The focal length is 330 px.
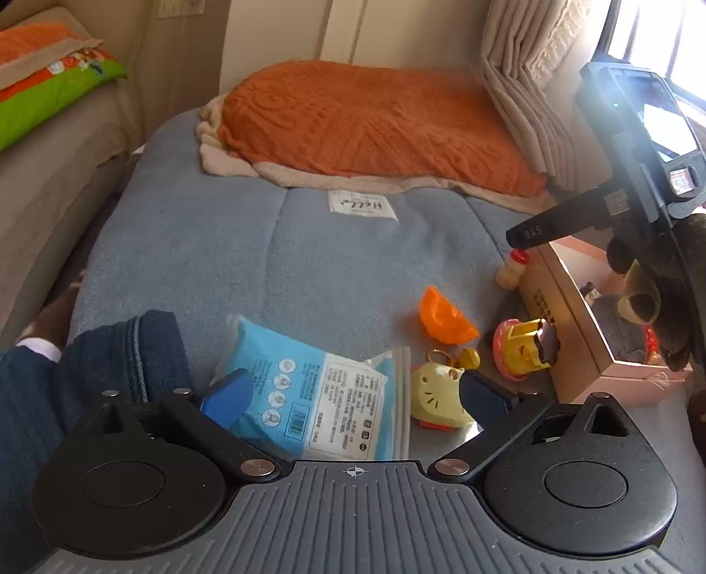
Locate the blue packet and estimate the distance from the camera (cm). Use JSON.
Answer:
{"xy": [318, 390], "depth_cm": 16.3}

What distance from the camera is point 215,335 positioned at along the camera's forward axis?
0.220m

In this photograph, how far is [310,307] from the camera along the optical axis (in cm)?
26.2

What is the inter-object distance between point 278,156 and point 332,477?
447 millimetres

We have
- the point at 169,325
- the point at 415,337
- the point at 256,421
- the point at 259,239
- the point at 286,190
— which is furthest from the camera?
the point at 286,190

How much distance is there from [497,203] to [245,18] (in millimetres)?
652

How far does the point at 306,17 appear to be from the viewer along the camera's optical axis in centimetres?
53.4

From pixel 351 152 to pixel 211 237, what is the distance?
257 millimetres

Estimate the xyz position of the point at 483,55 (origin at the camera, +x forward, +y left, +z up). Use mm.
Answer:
(486, -253, 458)

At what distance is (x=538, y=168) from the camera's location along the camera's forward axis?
0.506 meters

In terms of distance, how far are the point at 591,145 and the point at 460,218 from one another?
0.447m

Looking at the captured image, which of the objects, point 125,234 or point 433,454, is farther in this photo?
point 125,234

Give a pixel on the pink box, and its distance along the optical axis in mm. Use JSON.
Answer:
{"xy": [573, 340], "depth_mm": 232}

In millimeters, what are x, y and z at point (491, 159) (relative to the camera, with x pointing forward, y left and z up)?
(499, -235, 226)

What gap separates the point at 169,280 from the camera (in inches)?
9.69

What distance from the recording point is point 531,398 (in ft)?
0.286

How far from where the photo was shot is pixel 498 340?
252 millimetres

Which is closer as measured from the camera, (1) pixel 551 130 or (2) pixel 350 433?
(2) pixel 350 433

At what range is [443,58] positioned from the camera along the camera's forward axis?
62.8 centimetres
